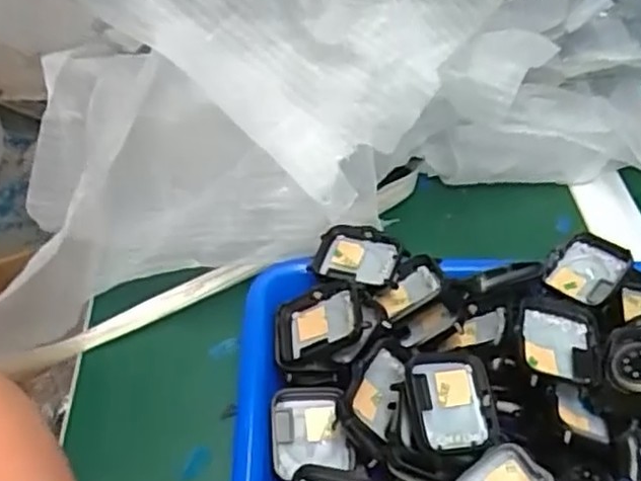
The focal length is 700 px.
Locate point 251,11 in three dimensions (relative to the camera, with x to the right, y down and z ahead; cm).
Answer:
(-3.6, -12.1, 37.3)

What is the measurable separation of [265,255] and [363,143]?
0.08 meters

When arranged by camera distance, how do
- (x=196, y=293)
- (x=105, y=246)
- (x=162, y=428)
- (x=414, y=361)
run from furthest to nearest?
(x=105, y=246) → (x=196, y=293) → (x=162, y=428) → (x=414, y=361)

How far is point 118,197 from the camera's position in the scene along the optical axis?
0.42 meters

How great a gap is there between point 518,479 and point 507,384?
4.8 centimetres

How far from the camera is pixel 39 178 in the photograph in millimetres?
413

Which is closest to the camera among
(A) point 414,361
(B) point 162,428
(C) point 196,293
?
(A) point 414,361

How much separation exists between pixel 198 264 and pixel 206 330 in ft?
0.12

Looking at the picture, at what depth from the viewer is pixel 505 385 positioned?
0.32 metres

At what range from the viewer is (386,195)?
43.2 cm

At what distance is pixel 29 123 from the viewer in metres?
1.66

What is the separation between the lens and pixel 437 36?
381 millimetres

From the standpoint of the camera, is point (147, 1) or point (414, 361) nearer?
point (414, 361)

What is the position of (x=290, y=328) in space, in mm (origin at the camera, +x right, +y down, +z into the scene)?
(-15, 44, 352)

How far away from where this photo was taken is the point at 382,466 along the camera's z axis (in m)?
0.29

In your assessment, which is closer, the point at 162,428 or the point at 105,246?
the point at 162,428

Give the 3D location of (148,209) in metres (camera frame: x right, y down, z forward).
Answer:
(-0.102, -0.019, 0.422)

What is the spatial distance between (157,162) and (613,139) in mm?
290

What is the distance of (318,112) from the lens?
0.36 meters

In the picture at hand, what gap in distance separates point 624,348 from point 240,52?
0.24m

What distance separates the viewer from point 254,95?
36.9 cm

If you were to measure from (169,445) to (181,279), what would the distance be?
0.278 ft

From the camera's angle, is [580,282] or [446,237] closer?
[580,282]
